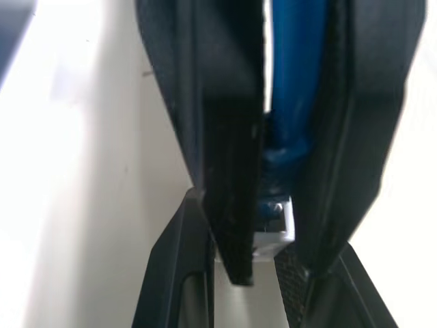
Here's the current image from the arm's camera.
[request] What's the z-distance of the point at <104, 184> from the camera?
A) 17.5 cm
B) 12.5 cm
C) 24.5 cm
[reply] B
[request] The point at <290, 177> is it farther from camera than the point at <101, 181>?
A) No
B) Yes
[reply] A
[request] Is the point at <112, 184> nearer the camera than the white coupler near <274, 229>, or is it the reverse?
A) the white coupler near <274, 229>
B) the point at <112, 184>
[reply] A
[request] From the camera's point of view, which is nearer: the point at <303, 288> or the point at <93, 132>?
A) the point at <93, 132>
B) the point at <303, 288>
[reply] B
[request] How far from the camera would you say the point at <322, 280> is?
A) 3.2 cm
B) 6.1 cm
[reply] B
